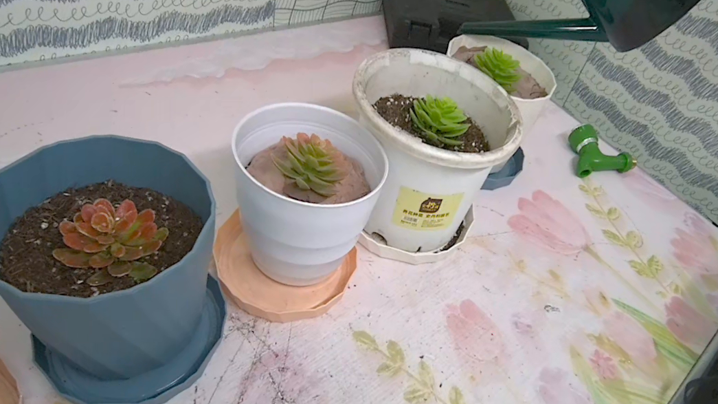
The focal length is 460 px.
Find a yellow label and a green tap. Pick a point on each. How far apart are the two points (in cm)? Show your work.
Yellow label: at (422, 212), depth ≈ 44.9 cm
Green tap: at (596, 160), depth ≈ 67.9 cm
Gap across the image ≈ 28.5 cm
Depth gap = 67.9 − 44.9 = 23.0 cm
Straight-line distance = √(gap across the image² + depth gap²) = √(28.5² + 23.0²) = 36.6 cm
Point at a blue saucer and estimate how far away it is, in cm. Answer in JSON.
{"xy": [133, 393], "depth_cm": 34.0}
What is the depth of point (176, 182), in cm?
35.0
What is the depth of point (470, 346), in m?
0.45
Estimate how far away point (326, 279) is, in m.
0.44
